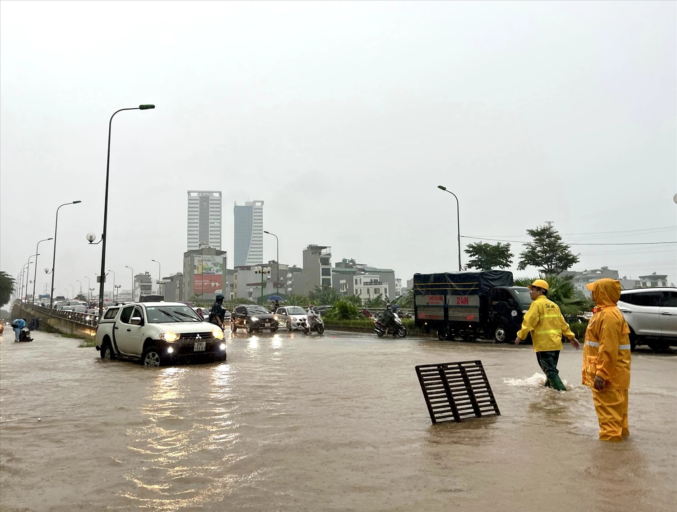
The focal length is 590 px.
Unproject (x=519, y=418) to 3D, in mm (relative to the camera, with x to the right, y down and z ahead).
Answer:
(2314, 2081, 7543)

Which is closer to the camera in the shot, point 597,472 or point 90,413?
point 597,472

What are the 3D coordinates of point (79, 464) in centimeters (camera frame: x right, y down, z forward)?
(-256, 206, 585)

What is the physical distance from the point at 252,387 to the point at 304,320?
63.8ft

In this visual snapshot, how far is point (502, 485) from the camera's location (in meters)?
4.83

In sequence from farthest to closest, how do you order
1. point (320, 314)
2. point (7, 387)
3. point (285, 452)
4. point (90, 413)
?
point (320, 314) > point (7, 387) > point (90, 413) > point (285, 452)

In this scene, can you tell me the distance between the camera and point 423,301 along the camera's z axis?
2448cm

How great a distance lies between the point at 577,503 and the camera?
4.38m

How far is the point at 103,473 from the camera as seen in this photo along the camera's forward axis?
5488 millimetres

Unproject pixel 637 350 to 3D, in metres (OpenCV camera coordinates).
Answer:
(8.71, 2.76, 17.17)

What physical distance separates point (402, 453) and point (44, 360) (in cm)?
1496

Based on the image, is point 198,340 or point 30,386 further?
point 198,340

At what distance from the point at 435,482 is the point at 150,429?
3.94 m

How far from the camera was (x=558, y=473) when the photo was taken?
5129mm

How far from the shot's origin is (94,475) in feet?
17.9

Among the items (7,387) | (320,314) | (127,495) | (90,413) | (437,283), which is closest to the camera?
(127,495)

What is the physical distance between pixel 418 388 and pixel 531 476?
17.4 feet

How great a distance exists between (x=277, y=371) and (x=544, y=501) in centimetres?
938

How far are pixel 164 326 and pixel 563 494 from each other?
36.4 ft

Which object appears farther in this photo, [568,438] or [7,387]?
[7,387]

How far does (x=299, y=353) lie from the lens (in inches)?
708

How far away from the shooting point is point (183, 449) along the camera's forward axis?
20.6ft

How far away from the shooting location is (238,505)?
14.8 ft
